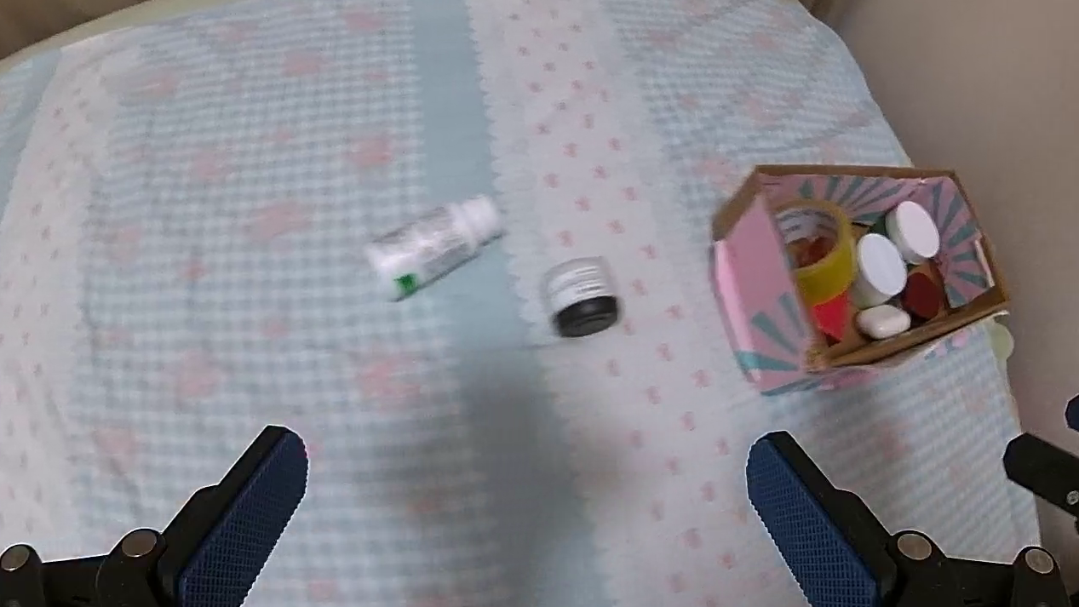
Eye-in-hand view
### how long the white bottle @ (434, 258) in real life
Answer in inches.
Estimated 4.8 in.

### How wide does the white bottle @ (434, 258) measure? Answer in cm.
I'd estimate 5.1 cm.

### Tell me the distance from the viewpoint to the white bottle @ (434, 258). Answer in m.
Around 0.427 m.

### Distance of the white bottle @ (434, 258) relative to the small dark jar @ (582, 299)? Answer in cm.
Around 12.5 cm, point to point.

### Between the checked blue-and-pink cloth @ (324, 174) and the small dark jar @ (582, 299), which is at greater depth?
The checked blue-and-pink cloth is farther.

